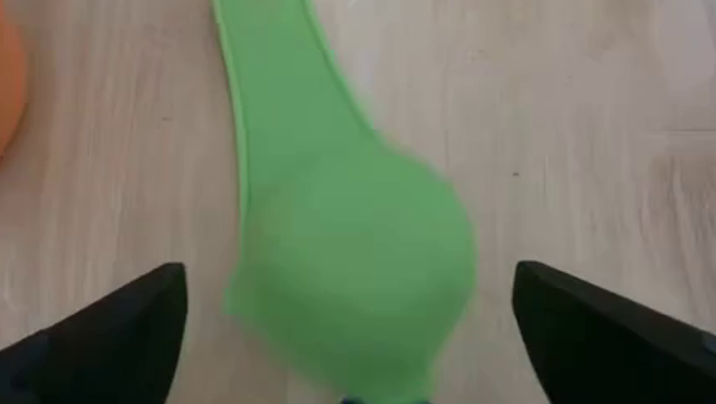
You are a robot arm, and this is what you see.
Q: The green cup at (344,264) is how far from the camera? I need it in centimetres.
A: 12cm from the camera.
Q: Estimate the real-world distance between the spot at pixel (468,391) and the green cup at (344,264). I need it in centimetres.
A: Roughly 5cm.
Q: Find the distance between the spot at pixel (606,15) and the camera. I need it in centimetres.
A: Around 18cm.
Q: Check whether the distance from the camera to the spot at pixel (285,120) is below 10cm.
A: No
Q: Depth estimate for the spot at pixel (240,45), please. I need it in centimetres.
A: It's 16cm away.
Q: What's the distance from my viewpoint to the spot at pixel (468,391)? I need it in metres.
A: Roughly 0.14m.
